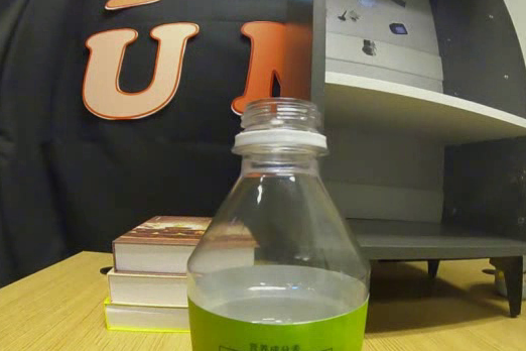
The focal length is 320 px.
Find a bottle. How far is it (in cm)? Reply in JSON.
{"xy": [277, 308], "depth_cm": 8.7}
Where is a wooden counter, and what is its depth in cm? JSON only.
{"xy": [14, 348], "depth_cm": 24.8}
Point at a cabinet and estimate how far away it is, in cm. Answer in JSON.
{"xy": [407, 116], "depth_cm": 42.7}
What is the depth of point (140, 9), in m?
0.670
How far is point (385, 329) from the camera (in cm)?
39.1
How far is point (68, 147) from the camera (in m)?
0.736
